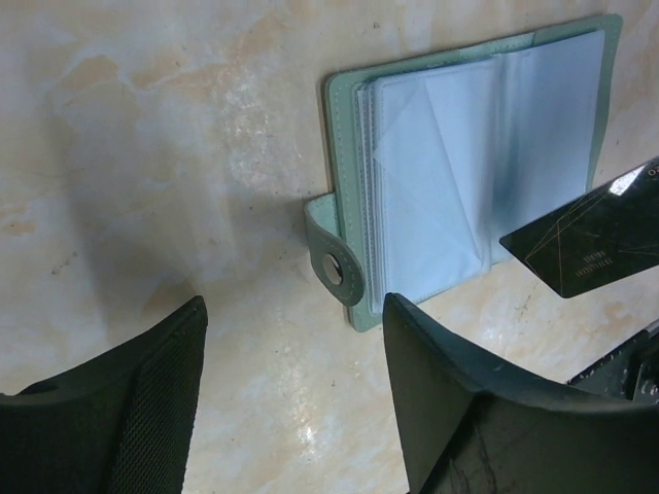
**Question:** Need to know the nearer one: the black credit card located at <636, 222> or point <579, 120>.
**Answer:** black credit card located at <636, 222>

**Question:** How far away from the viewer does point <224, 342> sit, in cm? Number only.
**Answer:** 16.1

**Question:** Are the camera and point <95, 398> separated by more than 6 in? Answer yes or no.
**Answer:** no

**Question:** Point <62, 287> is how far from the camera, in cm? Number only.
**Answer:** 12.4

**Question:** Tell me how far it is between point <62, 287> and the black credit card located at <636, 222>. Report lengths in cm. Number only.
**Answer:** 20.7

